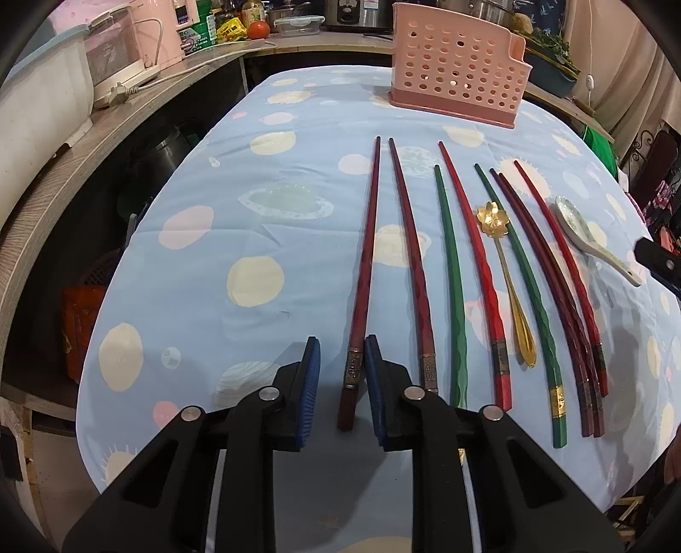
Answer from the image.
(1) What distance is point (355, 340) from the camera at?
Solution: around 127 millimeters
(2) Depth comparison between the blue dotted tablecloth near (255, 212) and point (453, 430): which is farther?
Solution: the blue dotted tablecloth near (255, 212)
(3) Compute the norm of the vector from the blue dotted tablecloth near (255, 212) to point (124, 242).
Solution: around 422 millimeters
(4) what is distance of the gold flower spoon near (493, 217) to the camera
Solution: around 165 millimeters
